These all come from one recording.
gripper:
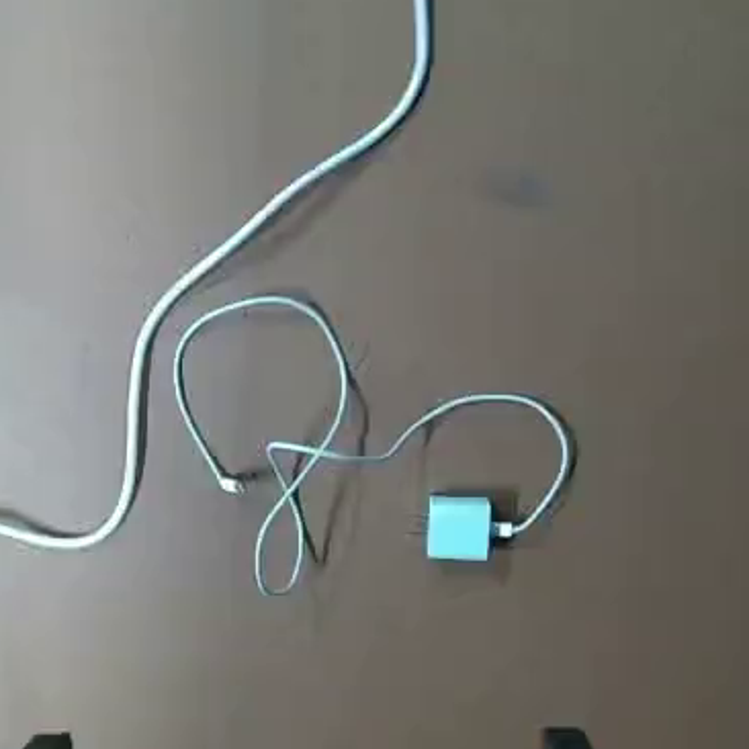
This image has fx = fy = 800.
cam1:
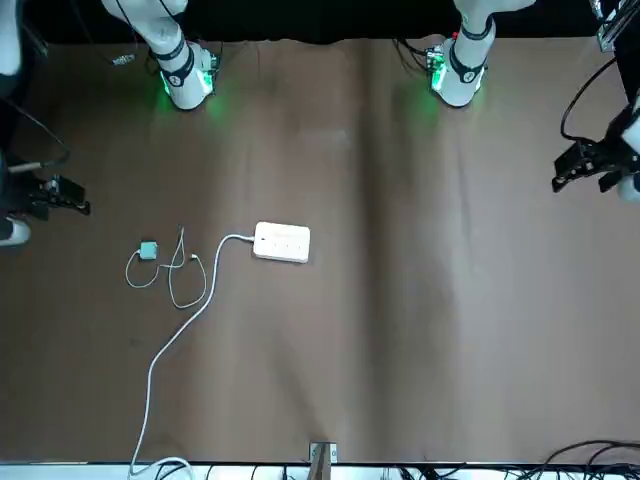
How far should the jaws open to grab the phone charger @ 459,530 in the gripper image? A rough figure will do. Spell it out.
five centimetres
